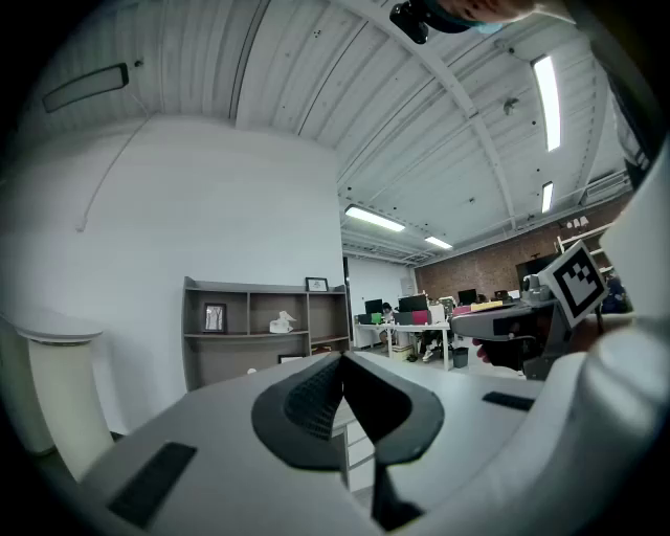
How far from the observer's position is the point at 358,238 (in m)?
3.538

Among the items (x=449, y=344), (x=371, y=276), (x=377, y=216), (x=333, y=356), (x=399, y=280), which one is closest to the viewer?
(x=333, y=356)

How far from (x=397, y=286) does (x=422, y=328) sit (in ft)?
9.671

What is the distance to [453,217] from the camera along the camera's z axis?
284.4 centimetres

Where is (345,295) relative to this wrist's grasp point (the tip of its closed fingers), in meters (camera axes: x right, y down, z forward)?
(0.047, 0.097, 0.862)

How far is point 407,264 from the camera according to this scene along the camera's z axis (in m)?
5.344

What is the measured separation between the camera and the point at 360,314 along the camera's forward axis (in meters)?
4.171

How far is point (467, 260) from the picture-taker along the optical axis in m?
3.937

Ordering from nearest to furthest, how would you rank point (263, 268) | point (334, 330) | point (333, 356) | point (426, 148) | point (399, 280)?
point (333, 356) < point (263, 268) < point (334, 330) < point (426, 148) < point (399, 280)

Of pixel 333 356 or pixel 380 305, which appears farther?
pixel 380 305

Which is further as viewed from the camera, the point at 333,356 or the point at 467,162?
the point at 467,162

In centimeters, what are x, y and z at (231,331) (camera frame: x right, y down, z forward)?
(-55.2, 31.4, 71.0)

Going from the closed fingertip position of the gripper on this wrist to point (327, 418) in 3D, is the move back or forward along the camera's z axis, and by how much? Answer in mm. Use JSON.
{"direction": "back", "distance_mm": 33}

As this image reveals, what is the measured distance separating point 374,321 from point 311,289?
2763mm

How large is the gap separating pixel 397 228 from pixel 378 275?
8.121ft

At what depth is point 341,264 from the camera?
1.170 metres

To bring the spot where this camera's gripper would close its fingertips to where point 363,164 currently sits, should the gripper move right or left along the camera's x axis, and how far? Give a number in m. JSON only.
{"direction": "right", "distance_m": 0.327}

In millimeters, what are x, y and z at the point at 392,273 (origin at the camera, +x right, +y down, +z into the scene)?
(1870, 74, 5219)

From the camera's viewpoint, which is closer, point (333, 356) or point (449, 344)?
point (333, 356)

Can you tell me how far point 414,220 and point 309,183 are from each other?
262.5 centimetres

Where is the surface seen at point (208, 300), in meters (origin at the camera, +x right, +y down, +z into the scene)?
(-0.669, 0.153, 0.684)

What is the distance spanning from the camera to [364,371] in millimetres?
81

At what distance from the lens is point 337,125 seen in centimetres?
124.1

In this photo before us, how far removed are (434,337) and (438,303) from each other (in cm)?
81.3

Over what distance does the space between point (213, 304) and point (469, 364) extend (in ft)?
10.810

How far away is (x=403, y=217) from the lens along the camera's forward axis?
2.939 m

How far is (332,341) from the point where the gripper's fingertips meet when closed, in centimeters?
95.5
